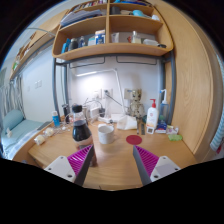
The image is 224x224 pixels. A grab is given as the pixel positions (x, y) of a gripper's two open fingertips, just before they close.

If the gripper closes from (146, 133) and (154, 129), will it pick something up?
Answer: No

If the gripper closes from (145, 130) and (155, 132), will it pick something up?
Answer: Yes

